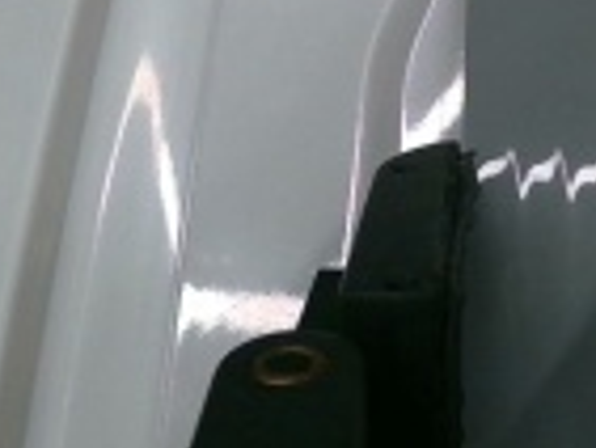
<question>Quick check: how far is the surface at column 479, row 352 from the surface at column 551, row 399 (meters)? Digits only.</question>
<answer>0.009</answer>
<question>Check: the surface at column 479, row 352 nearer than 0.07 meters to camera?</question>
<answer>no</answer>
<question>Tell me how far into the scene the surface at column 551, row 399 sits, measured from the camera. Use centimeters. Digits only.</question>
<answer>8.9</answer>
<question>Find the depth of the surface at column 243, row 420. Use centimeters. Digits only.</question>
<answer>6.6</answer>
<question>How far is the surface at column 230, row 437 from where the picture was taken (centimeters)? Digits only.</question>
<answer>6.5</answer>
